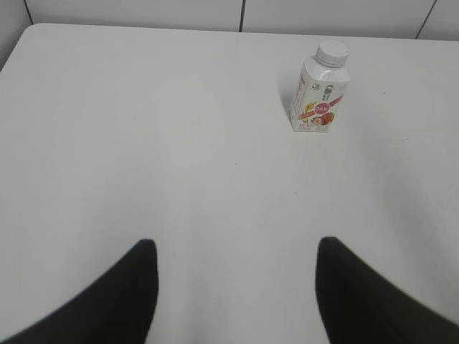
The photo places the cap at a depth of 16 inches.
